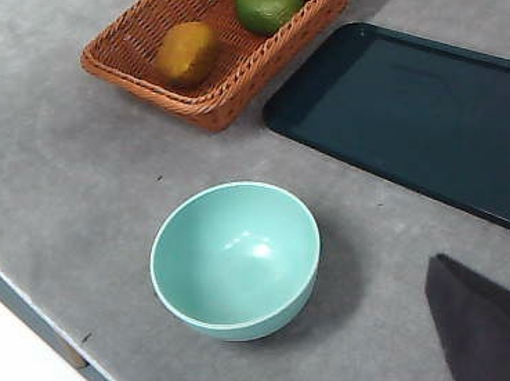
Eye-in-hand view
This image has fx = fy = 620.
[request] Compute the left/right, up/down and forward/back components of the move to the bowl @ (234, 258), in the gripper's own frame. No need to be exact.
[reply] 0.03 m to the right / 0.20 m down / 0.31 m forward
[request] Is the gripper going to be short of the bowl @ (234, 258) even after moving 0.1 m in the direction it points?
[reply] yes
